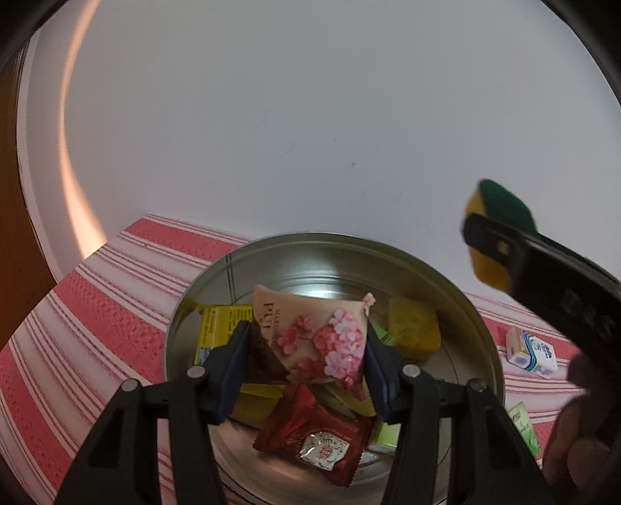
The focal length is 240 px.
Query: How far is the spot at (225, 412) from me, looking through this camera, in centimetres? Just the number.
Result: 6.9
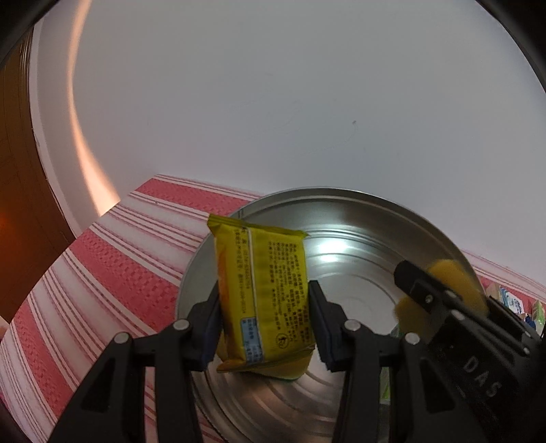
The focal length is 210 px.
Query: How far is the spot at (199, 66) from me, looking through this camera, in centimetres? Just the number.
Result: 26.3
